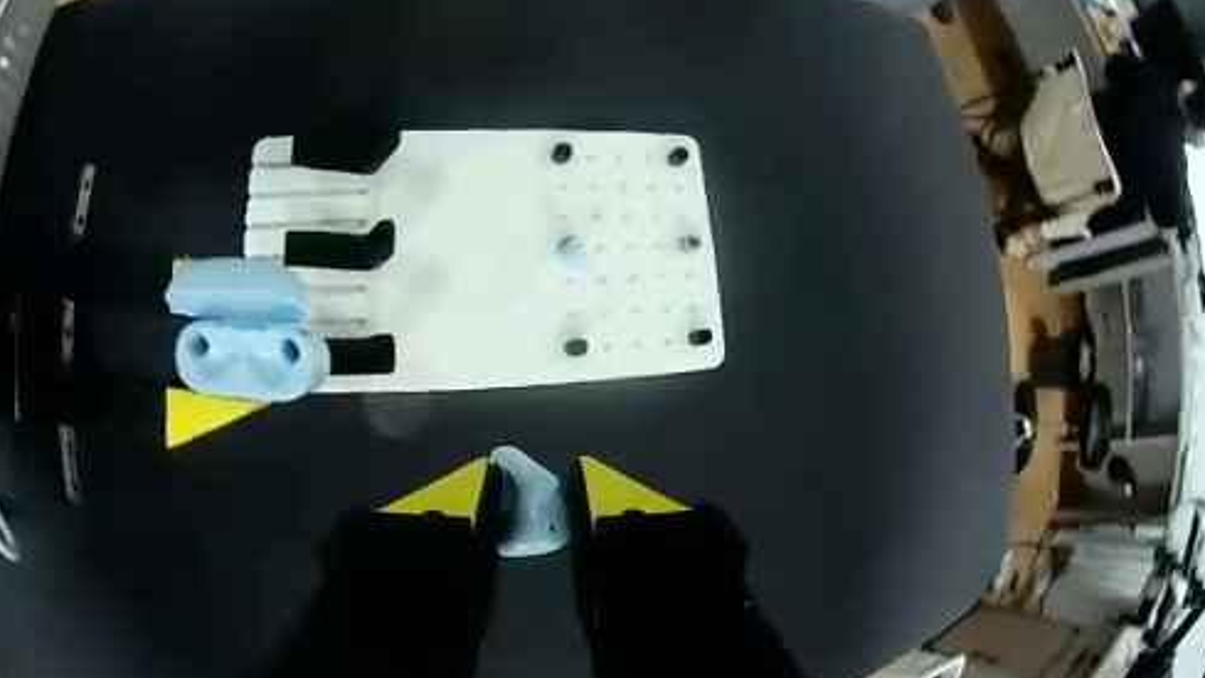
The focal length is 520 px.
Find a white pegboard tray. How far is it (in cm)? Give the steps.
Pixel: (545, 245)
Opposite edges: (477, 131), (488, 387)
Span in the image = √((488 - 477)² + (387 - 131)²) = 256 px
Physical span ≈ 15.6 cm
Distance = focal length · physical span / span in the image = 520 · 15.6 / 256 = 31.7 cm
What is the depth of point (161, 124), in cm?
28.1
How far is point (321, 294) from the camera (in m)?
0.280
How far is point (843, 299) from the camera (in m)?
0.351
